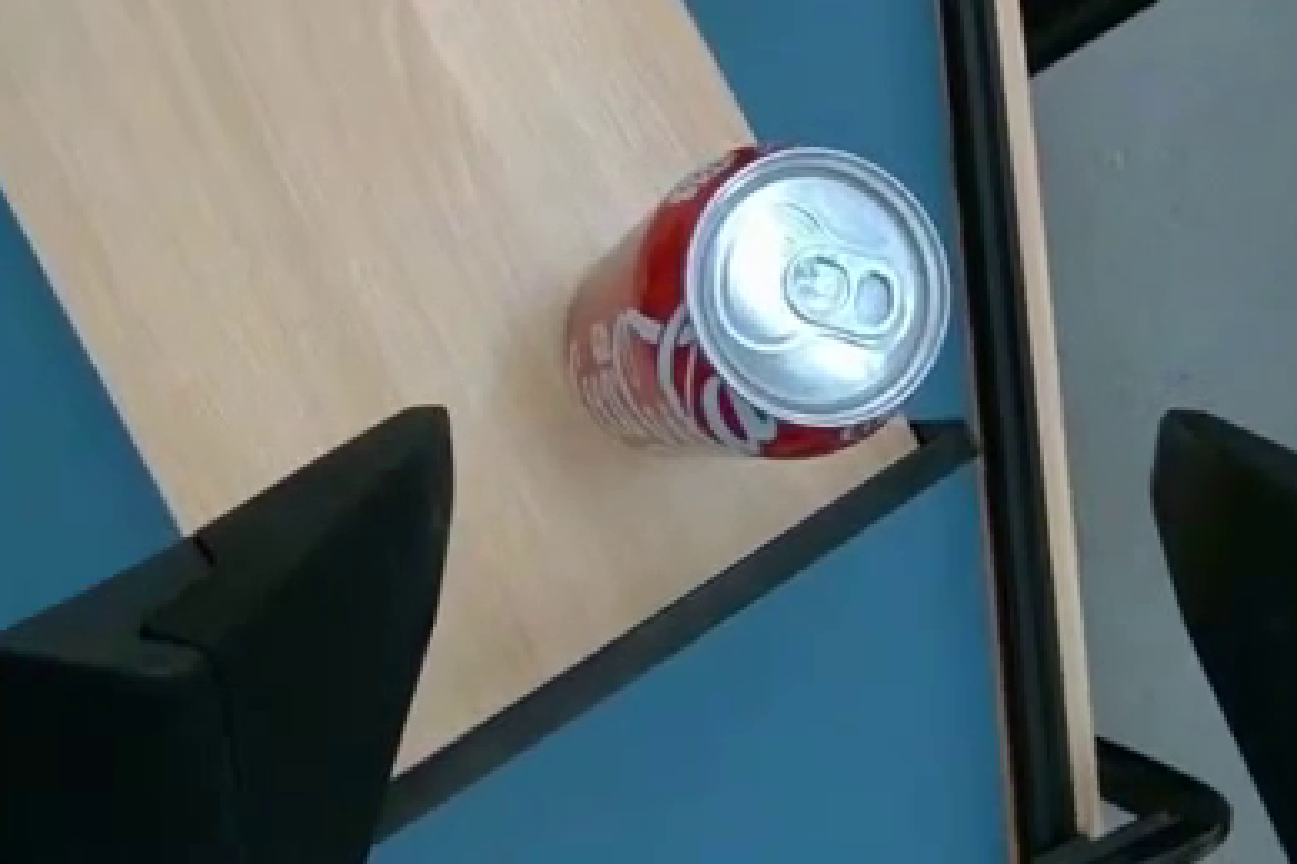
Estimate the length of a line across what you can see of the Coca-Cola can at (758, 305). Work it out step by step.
True size ≈ 5.9 cm
Opposite edges: (758, 148), (758, 455)
Size in the image = 455 - 148 = 307 px
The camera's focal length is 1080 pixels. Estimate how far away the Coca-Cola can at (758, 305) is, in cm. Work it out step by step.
Depth = focal length * true size / size in the image = 1080 * 5.9 / 307 = 20.8 cm
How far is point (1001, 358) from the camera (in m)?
0.471
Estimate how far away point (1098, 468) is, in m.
1.385
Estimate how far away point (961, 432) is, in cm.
32.9
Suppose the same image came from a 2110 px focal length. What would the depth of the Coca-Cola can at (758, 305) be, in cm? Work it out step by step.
Depth = focal length * true size / size in the image = 2110 * 5.9 / 307 = 40.6 cm
